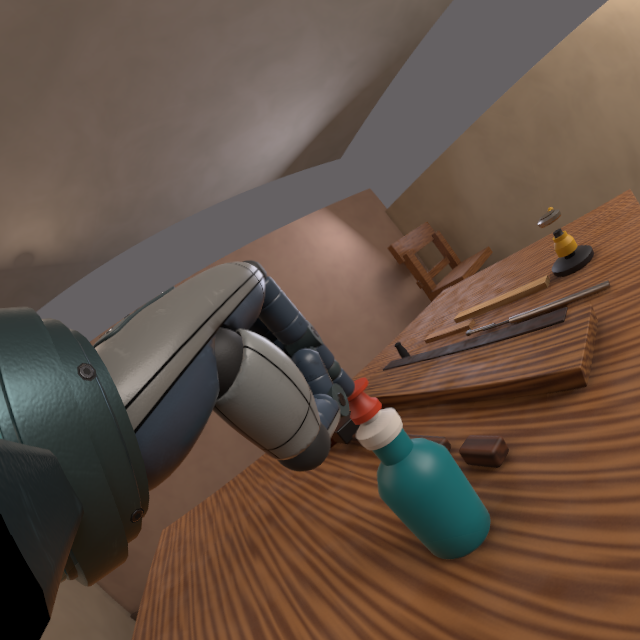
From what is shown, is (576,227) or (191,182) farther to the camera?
(191,182)

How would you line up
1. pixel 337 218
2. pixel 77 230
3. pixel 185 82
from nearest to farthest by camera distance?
pixel 185 82 < pixel 77 230 < pixel 337 218

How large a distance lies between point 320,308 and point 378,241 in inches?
36.94

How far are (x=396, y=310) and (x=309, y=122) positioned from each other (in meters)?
1.728

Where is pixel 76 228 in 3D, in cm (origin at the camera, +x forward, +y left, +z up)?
(125.7, 142.9, 53.7)

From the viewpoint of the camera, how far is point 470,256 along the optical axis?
92.42 inches

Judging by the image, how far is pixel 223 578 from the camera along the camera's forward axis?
29.5 cm

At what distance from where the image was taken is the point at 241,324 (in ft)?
0.315

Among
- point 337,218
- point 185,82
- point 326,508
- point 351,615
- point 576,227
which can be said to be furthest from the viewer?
point 337,218

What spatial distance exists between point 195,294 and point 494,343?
0.449 meters

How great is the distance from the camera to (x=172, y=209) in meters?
1.852

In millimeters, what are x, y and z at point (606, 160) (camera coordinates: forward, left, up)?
(1030, -1821, 1014)

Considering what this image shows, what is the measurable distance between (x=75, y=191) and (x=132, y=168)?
34.6 centimetres

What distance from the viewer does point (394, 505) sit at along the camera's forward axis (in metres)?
0.168

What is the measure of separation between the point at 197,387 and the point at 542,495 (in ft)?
0.852

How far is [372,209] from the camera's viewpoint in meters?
2.752

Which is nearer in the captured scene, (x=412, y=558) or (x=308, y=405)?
(x=308, y=405)

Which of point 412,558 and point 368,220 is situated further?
point 368,220

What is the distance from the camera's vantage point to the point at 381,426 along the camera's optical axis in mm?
174

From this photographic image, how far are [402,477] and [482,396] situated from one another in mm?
239

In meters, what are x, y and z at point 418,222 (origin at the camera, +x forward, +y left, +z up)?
(2.580, -0.931, 0.922)

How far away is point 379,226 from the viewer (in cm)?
271.8

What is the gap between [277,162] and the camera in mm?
2222
